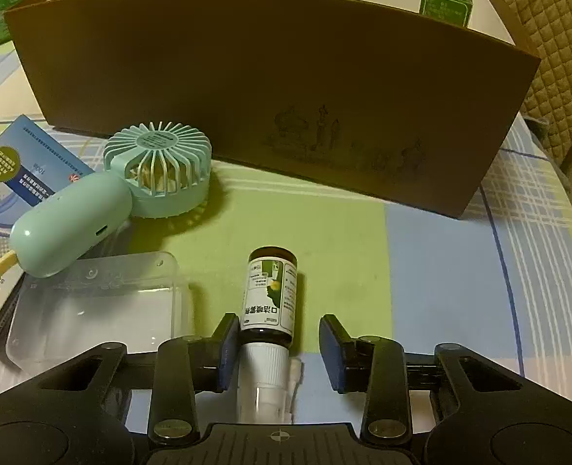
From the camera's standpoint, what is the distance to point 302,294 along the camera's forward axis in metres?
0.183

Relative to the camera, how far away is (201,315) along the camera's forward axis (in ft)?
0.572

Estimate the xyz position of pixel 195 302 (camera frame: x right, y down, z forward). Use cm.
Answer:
(-4.6, 3.5, 17.9)

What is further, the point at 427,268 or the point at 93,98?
the point at 93,98

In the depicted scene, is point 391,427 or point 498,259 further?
point 498,259

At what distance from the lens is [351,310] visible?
7.00 inches

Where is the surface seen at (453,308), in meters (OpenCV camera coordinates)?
(0.089, 0.040, 0.177)

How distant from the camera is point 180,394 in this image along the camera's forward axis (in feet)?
0.223

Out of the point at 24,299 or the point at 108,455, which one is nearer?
the point at 108,455

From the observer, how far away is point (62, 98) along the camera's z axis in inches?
9.12

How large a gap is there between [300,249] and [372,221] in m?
0.047

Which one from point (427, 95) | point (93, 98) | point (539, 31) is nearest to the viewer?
point (427, 95)

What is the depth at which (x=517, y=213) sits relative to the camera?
218 millimetres

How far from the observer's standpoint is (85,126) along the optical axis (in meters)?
0.250

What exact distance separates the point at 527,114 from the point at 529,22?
19.5 centimetres

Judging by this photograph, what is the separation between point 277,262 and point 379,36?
0.112 metres

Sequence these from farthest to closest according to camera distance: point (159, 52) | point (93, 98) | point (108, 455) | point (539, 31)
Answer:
point (539, 31) → point (93, 98) → point (159, 52) → point (108, 455)

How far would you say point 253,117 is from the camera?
20.1cm

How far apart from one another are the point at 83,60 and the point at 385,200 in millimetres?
218

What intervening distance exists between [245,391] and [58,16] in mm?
241

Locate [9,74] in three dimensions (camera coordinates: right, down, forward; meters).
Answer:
(-0.360, -0.208, 0.342)

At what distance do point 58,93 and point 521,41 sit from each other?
308 millimetres

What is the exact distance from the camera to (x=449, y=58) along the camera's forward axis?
0.448 ft
